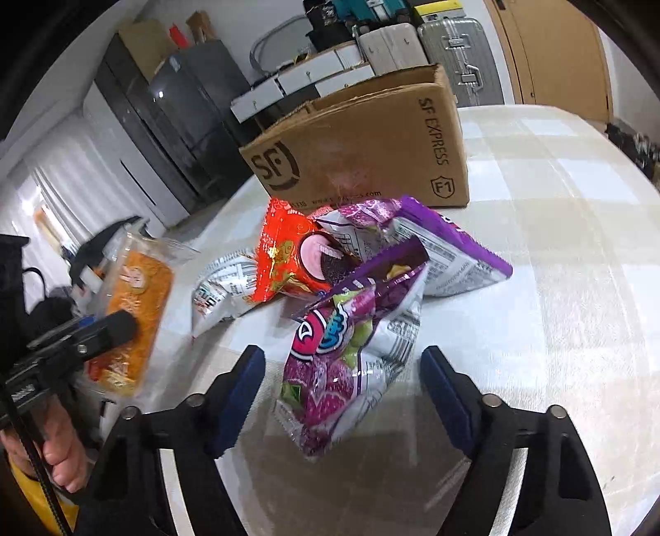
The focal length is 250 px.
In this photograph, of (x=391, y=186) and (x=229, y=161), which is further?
(x=229, y=161)

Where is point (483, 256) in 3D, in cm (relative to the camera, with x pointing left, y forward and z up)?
(-7.2, 11.3, 1.4)

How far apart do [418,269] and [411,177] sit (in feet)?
0.36

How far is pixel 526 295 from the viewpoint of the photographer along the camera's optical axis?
116mm

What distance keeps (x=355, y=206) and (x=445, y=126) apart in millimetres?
87

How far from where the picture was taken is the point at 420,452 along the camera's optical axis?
0.308 ft

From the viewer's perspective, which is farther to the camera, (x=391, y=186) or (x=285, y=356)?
(x=391, y=186)

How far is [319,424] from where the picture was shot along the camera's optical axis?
0.09 meters

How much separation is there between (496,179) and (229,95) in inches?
82.51

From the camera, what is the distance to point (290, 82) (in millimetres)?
1136

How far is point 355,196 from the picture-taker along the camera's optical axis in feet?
0.70

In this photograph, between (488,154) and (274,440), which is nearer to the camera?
(274,440)

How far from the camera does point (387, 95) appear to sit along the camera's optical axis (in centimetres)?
12.8

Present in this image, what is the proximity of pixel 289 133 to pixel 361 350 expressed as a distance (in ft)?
0.59

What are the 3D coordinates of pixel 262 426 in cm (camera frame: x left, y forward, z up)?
(4.9, 13.6, -8.9)

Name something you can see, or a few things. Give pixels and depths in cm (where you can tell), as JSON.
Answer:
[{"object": "orange-red packet", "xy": [285, 260]}, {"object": "flat purple packet", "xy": [454, 252], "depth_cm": 10.6}, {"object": "purple candy bag", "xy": [347, 359], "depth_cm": 9.7}]

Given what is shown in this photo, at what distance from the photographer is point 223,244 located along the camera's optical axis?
34.6 centimetres

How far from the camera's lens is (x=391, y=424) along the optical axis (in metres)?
0.11
